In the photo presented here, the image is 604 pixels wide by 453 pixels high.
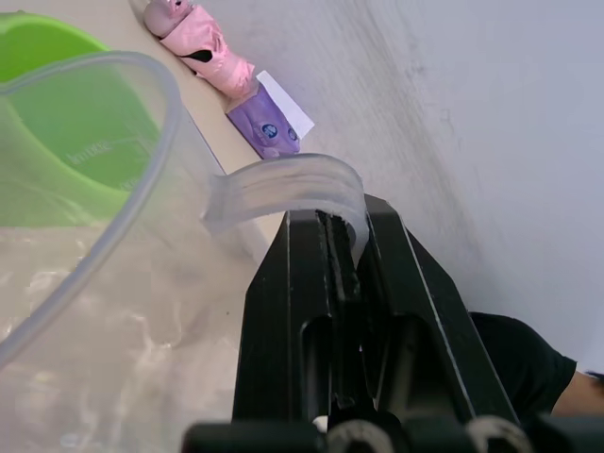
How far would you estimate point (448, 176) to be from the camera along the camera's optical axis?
0.783 metres

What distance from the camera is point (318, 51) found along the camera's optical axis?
68.2 centimetres

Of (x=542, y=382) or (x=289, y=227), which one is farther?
(x=542, y=382)

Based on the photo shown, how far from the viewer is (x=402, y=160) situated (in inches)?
30.64

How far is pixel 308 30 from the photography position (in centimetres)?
66.3

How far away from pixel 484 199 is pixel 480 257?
6.21 inches

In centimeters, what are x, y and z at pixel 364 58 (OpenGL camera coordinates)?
(11.6, 30.9, -68.4)

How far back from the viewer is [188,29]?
19.44 inches

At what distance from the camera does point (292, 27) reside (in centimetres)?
66.1

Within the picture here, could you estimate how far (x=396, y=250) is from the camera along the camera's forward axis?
0.065 meters

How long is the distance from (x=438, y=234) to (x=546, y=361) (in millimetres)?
391

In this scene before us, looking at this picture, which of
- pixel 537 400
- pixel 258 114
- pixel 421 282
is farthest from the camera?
pixel 537 400

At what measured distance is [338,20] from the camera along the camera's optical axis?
653mm

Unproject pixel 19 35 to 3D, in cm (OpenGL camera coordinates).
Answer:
(-13.2, 8.8, -17.0)

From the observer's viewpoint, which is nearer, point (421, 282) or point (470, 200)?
point (421, 282)

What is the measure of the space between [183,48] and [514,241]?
2.591 ft

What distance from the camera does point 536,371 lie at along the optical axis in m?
0.841

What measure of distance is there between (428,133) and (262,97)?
349mm

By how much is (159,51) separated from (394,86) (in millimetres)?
422

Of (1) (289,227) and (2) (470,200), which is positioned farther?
(2) (470,200)

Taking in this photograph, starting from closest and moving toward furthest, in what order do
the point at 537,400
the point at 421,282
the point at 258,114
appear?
the point at 421,282 < the point at 258,114 < the point at 537,400

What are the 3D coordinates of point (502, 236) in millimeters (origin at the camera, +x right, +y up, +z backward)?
(461, -29, -844)

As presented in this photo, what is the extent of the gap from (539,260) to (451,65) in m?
0.519
